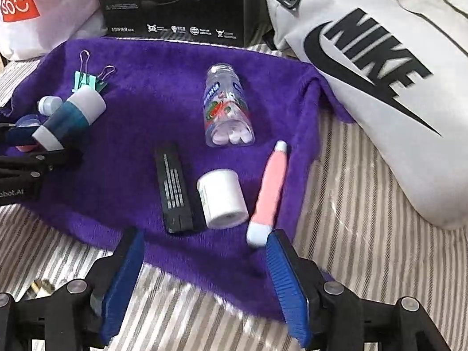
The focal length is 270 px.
Toward the white pot at pixel [222, 198], does the grey Nike bag at pixel [399, 40] need to move up or down in the image?
Down

Which way in the image, up or down, should the robot move the black bar at pixel [172, 193] to put it at the grey Nike bag at pixel [399, 40]?
Up

Horizontally in the photo, is the path from the black bar at pixel [172, 193] to the pink tube at pixel [269, 191] to the right or to the left?
Right

